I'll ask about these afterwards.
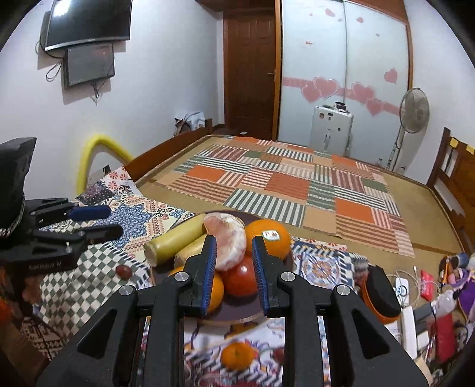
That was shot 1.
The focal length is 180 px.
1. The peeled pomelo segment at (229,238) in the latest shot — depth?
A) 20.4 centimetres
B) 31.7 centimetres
A) 20.4 centimetres
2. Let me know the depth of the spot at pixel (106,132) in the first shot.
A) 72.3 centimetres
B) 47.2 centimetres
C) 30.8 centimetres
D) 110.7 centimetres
D) 110.7 centimetres
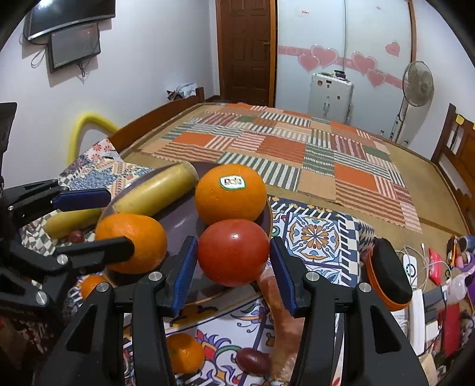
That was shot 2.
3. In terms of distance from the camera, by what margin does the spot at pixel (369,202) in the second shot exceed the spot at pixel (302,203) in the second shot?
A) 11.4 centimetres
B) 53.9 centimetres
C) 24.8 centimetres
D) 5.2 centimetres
C) 24.8 centimetres
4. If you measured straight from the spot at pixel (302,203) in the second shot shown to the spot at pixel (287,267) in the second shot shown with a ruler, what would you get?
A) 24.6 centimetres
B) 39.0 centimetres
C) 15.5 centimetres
C) 15.5 centimetres
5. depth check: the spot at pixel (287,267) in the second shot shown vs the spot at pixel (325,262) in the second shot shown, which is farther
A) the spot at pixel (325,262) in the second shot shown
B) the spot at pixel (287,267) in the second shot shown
A) the spot at pixel (325,262) in the second shot shown
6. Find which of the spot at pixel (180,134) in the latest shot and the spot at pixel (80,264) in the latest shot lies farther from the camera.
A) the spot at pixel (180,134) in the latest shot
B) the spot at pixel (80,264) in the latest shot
A) the spot at pixel (180,134) in the latest shot
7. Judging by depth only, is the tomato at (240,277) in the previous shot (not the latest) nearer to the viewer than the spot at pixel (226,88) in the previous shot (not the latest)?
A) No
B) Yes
B) Yes
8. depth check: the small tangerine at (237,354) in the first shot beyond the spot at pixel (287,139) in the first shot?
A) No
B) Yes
A) No
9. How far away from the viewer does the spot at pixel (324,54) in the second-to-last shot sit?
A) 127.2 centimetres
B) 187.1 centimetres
A) 127.2 centimetres
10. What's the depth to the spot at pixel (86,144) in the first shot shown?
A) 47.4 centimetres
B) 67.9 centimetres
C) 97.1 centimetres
C) 97.1 centimetres
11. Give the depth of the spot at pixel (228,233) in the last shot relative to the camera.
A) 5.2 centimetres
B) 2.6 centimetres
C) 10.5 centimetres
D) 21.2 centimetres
C) 10.5 centimetres
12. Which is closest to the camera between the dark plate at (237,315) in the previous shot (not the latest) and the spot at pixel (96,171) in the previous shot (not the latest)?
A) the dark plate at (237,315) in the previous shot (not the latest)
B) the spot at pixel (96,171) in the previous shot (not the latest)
A) the dark plate at (237,315) in the previous shot (not the latest)
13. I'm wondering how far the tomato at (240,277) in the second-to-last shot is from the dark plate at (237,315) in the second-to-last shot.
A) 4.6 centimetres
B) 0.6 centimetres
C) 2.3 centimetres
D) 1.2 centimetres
A) 4.6 centimetres
